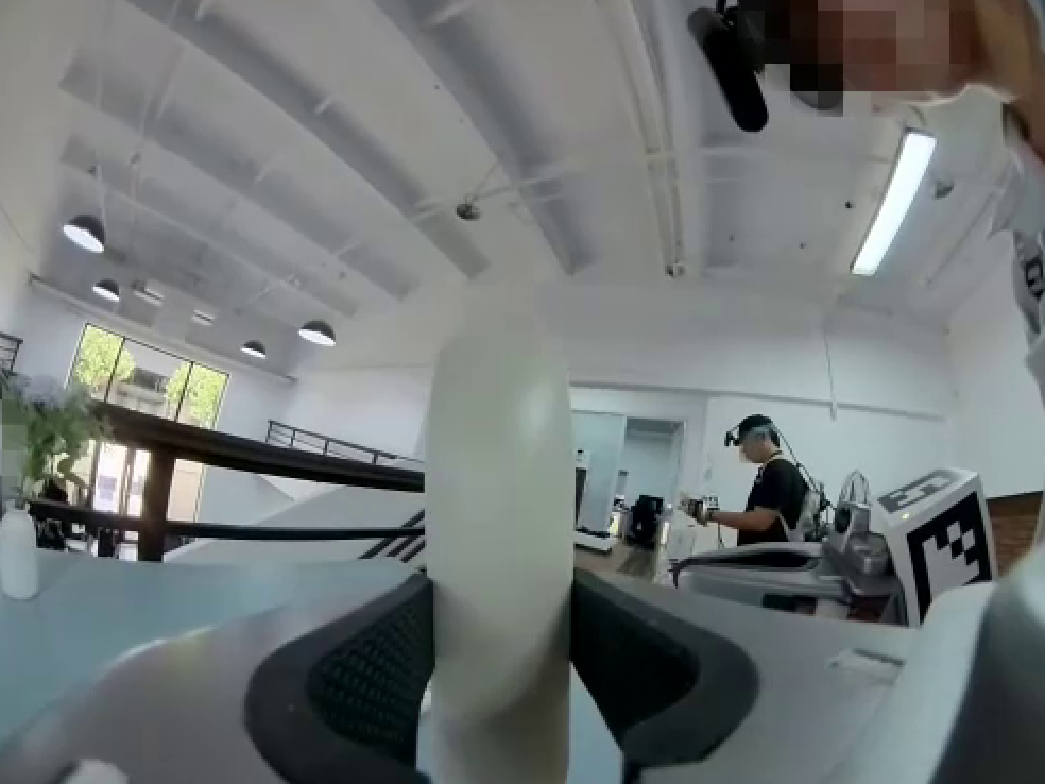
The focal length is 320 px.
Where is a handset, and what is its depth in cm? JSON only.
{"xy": [495, 578], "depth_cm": 8.4}
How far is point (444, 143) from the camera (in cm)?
234.8
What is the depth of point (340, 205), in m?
3.289
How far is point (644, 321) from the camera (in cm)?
307.1
